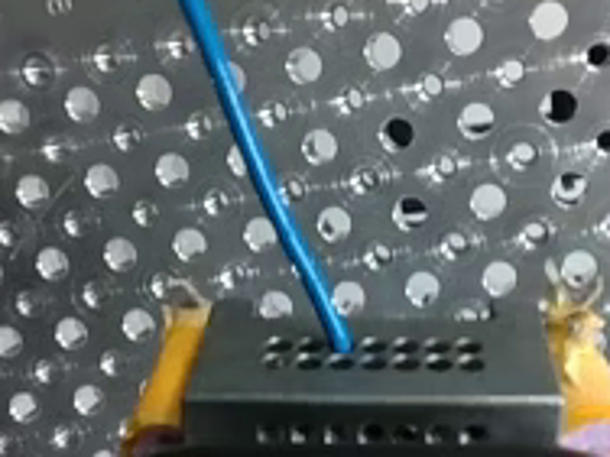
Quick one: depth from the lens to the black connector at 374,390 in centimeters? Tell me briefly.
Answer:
Maybe 10.5 centimetres.
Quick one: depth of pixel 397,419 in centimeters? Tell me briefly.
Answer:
Maybe 10.3 centimetres.
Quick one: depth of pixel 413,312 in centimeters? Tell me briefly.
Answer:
Maybe 25.4 centimetres.
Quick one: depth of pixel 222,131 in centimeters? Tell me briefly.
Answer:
Maybe 25.4 centimetres.
